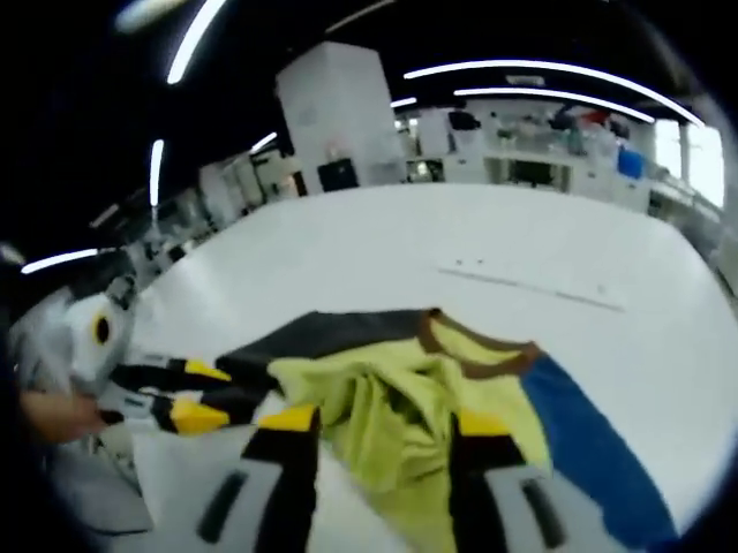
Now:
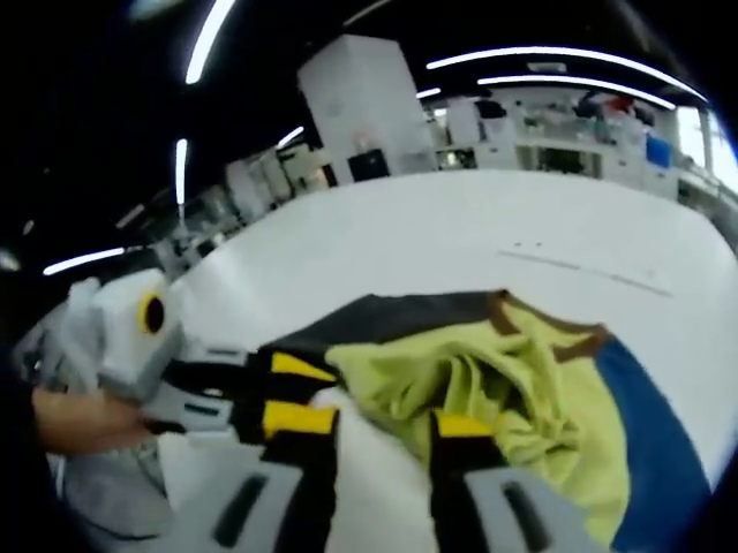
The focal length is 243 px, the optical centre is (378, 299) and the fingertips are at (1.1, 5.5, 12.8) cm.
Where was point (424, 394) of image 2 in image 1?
[339, 405]
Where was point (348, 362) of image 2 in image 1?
[285, 374]
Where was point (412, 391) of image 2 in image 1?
[327, 402]
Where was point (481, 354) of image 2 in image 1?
[381, 373]
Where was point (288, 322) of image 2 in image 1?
[247, 332]
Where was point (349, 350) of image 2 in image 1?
[286, 364]
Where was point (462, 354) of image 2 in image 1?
[367, 372]
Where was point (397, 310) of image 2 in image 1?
[337, 326]
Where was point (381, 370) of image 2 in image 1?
[313, 382]
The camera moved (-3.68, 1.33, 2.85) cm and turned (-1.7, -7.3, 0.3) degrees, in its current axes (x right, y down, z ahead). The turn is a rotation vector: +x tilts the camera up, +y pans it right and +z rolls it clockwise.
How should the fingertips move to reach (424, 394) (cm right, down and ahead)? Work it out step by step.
Same point in image 1: (339, 405)
Lens distortion: too large to triangulate
Depth: about 15.3 cm
Right of the camera: about 3.1 cm
Down from the camera: about 6.4 cm
From the fingertips = (right, down, depth) - fingertips = (3.1, 6.4, 15.3) - (1.1, 5.5, 12.8) = (2.0, 0.9, 2.5) cm
Is that point where the fingertips would close? no
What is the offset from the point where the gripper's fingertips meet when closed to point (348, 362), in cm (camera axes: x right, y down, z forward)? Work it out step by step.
Same point in image 1: (285, 374)
Lens distortion: too large to triangulate
Depth: about 21.0 cm
Right of the camera: about -2.6 cm
Down from the camera: about 5.6 cm
From the fingertips = (right, down, depth) - fingertips = (-2.6, 5.6, 21.0) - (1.1, 5.5, 12.8) = (-3.7, 0.1, 8.2) cm
Is that point where the fingertips would close? no
